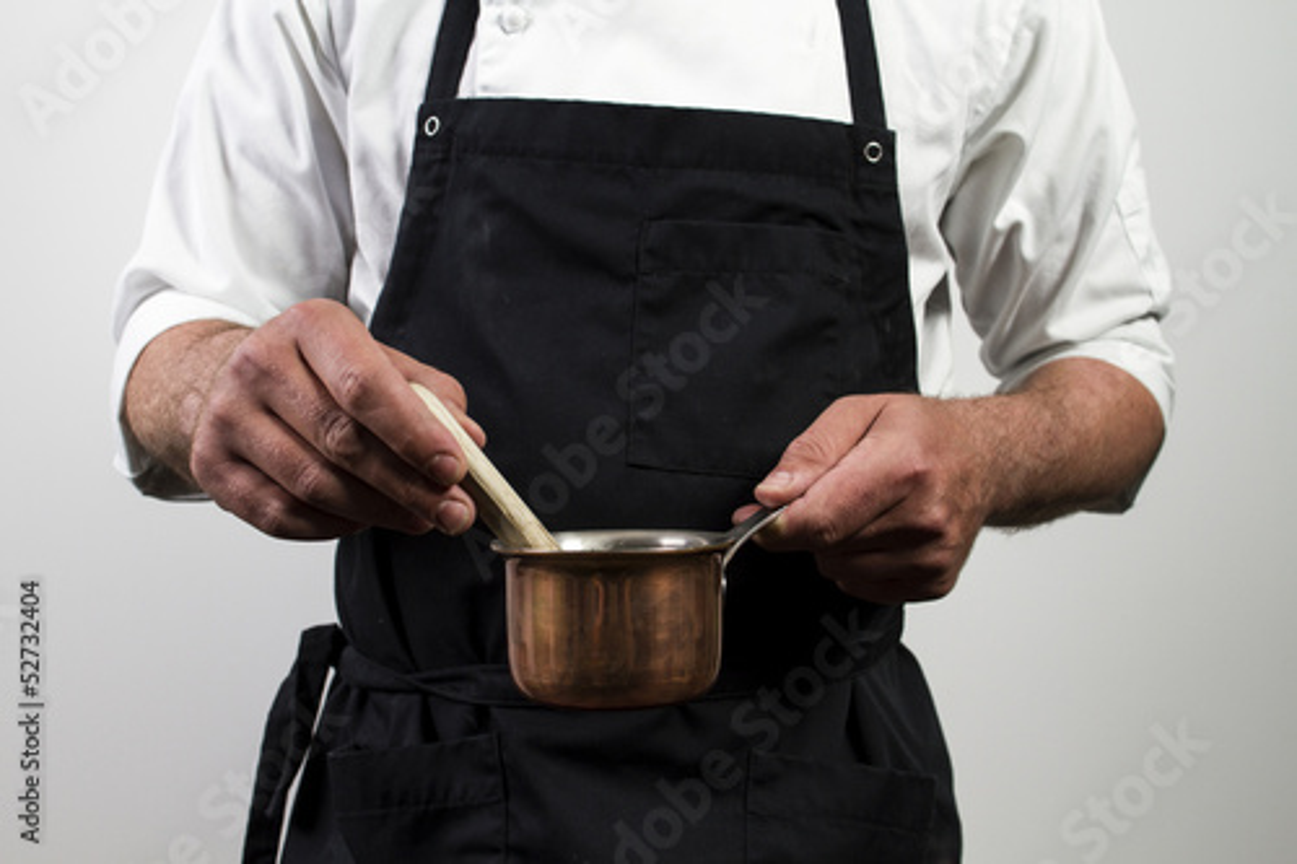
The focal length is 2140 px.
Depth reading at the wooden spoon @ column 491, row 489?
1.10 m

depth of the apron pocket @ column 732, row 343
1.27 m

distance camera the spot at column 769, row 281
1.28 m

